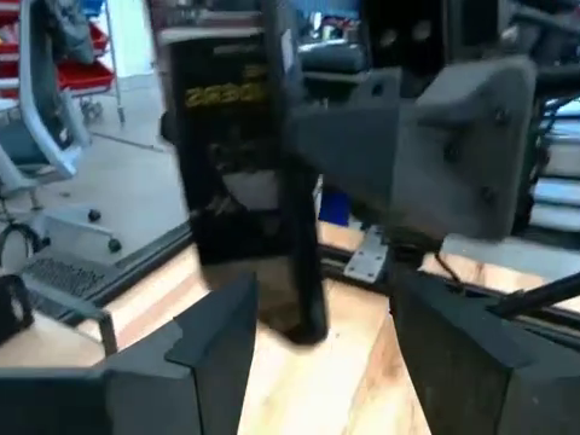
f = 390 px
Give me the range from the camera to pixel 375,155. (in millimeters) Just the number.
116
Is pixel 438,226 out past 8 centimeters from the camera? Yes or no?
yes
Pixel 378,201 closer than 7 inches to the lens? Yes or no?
yes
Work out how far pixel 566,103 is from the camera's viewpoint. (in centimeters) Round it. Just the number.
13
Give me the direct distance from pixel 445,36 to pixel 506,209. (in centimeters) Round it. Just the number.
9
